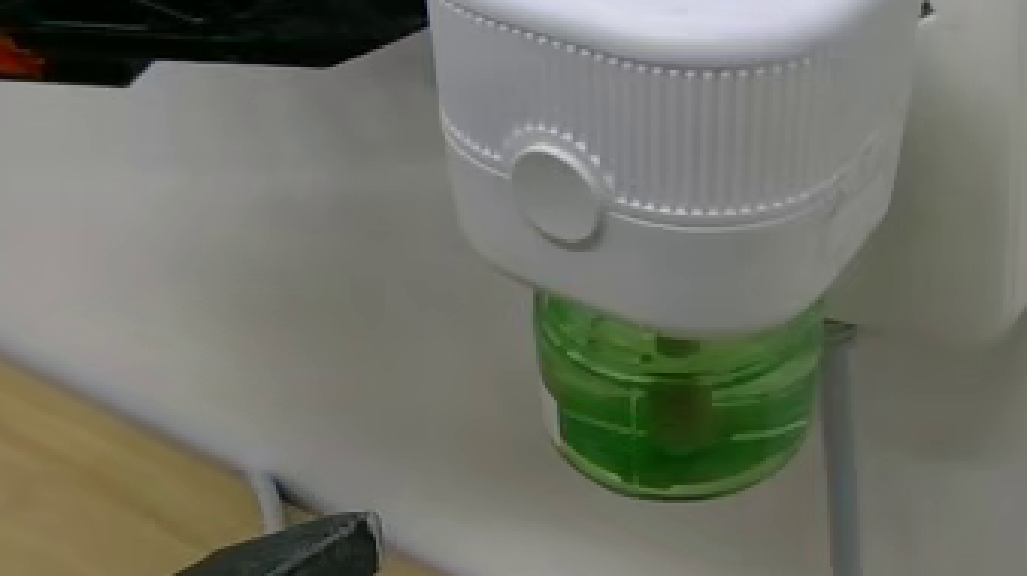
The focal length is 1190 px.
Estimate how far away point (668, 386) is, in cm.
16.3
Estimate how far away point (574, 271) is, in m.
0.138
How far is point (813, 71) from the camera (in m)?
0.124
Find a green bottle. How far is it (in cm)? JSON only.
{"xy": [680, 392], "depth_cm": 16.4}
